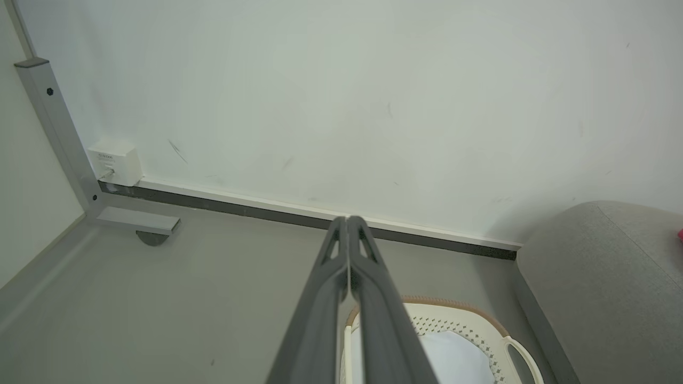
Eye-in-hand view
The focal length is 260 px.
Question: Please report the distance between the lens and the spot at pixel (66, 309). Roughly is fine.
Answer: 463 millimeters.

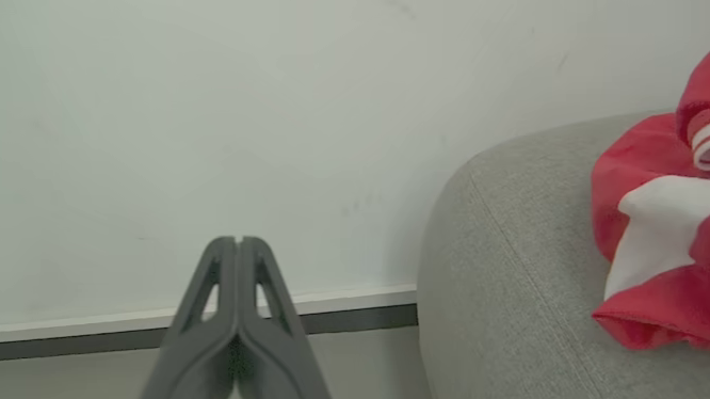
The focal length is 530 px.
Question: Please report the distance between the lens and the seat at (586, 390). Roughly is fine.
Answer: 275 millimeters.

